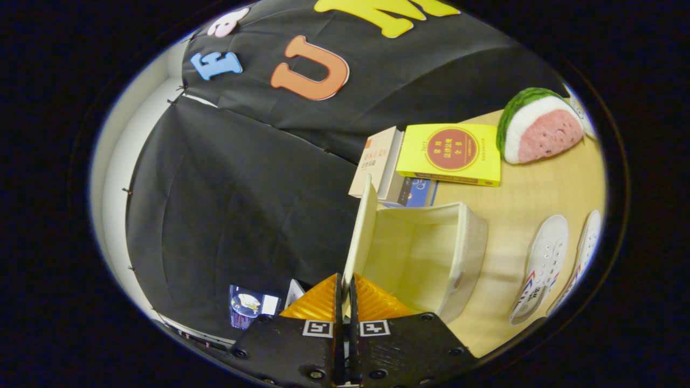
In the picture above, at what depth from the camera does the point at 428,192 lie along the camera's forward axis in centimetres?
44.5

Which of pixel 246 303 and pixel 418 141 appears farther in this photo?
pixel 246 303

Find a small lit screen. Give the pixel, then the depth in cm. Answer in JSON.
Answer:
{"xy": [245, 306], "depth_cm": 65.6}

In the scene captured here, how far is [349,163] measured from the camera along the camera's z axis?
1.02 metres

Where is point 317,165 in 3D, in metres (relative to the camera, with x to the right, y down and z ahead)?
(-0.187, -0.211, 0.962)

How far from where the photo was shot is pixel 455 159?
0.35m

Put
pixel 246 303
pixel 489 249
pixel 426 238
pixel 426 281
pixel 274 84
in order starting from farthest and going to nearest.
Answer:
pixel 246 303 > pixel 274 84 > pixel 426 238 > pixel 426 281 > pixel 489 249

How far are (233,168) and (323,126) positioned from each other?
1.820 ft

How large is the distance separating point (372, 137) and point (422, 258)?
0.54 m

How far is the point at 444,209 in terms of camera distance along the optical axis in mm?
258

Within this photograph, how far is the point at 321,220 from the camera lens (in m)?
0.99

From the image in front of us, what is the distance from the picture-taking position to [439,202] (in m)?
0.43

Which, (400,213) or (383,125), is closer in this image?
(400,213)

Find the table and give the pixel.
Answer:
(539, 194)

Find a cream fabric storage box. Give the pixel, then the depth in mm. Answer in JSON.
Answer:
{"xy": [431, 253], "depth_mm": 372}

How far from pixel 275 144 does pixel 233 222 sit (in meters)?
0.55

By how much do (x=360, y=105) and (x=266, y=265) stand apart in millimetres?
1068

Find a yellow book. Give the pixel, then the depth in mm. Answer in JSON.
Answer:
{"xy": [452, 153], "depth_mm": 366}

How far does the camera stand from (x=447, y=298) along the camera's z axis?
0.583 feet

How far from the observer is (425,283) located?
13.61 inches

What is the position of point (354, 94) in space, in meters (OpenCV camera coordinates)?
(0.017, -0.456, 0.554)

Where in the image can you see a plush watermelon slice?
(539, 126)
